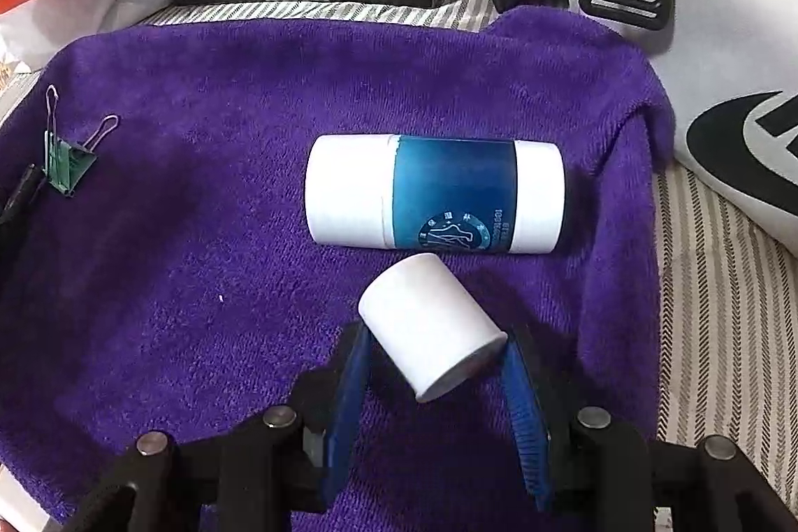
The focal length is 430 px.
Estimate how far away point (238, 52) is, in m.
0.177
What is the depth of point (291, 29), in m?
0.168
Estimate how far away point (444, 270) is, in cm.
11.7
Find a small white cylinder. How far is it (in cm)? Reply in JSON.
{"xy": [433, 330], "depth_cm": 10.4}
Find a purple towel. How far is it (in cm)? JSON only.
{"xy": [169, 298], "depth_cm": 13.4}
